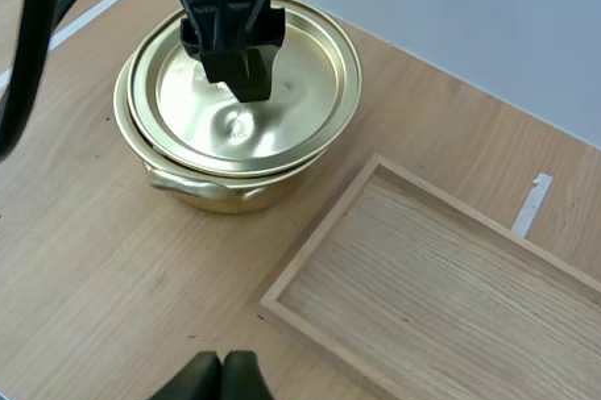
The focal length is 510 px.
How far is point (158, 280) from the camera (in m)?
0.374
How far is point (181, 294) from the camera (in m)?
0.370
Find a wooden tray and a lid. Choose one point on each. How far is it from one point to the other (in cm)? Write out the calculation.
Wooden tray: at (544, 376), depth ≈ 35.0 cm
Lid: at (190, 117), depth ≈ 35.6 cm
Offset in the image plane ≈ 30.4 cm
Depth offset = 35.6 − 35.0 = 0.6 cm
Straight-line distance = √(offset in the image plane² + depth offset²) = √(30.4² + 0.6²) = 30.4 cm
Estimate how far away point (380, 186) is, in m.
0.417
